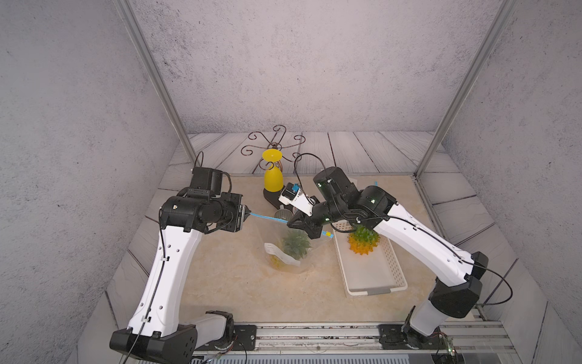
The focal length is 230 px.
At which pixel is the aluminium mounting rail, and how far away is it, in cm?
(286, 338), 75.9 cm
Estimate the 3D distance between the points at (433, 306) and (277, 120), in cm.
87.3
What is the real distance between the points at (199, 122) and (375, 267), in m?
0.970
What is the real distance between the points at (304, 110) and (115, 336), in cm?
92.1
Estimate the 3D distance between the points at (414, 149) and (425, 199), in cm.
25.9
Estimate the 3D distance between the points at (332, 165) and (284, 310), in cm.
73.8
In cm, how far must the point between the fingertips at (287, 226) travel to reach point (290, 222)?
2.6
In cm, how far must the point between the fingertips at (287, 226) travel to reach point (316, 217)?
11.5
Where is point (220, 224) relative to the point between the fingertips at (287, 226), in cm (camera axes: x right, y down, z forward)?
-18.0, -1.0, -3.0
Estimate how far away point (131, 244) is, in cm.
74.1
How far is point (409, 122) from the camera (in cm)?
104.0
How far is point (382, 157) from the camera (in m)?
1.200
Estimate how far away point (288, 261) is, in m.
0.751
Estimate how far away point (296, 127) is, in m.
1.063
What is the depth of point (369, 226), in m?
0.473
